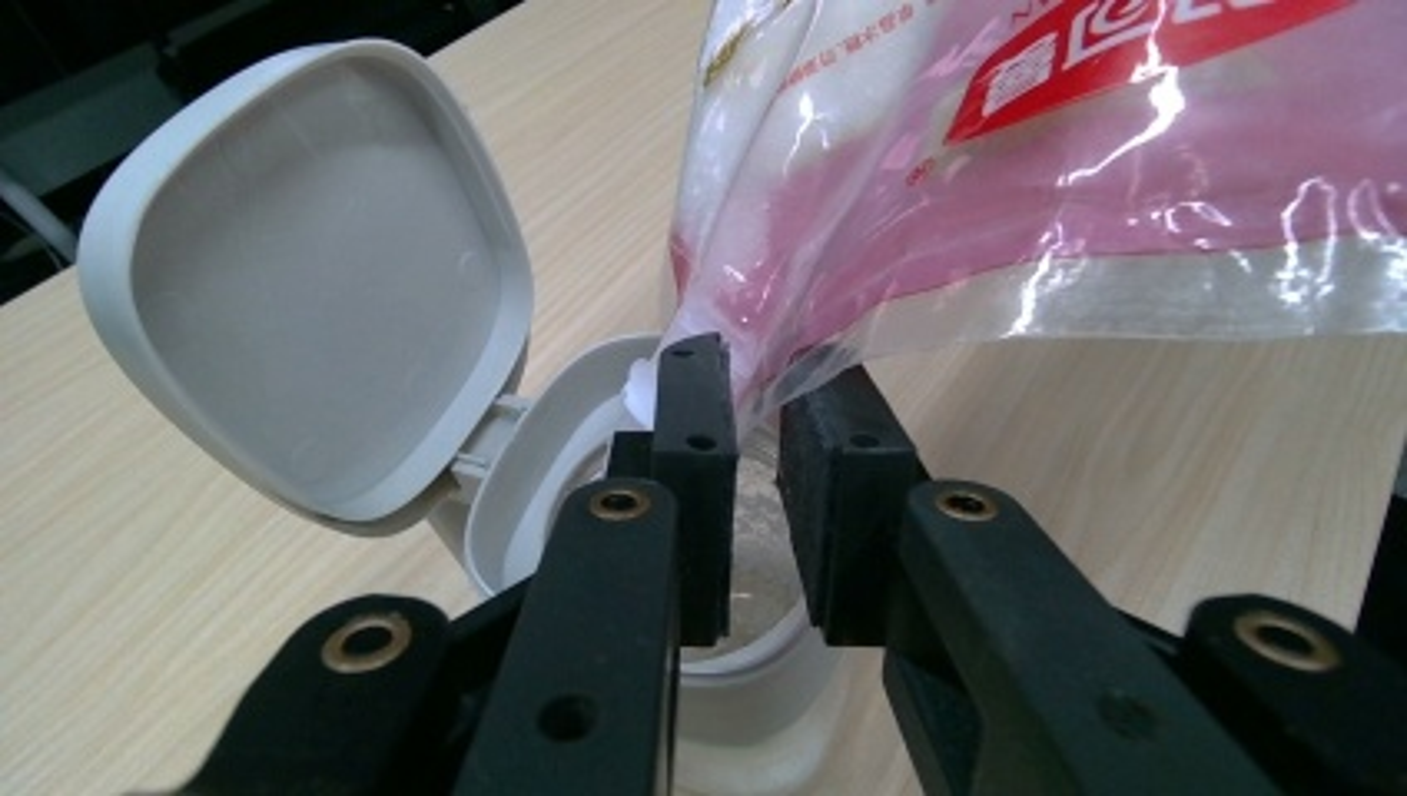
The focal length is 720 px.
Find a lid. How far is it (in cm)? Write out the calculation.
Position in the image: (306, 273)
Opposite edges: (177, 120), (477, 420)
Size in the image = sqrt((477 - 177)^2 + (420 - 120)^2) = 424 px
True size ≈ 7.6 cm
Depth = focal length * true size / size in the image = 720 * 7.6 / 424 = 12.9 cm
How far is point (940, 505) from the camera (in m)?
0.076
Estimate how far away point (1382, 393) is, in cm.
24.9
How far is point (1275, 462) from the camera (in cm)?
23.7
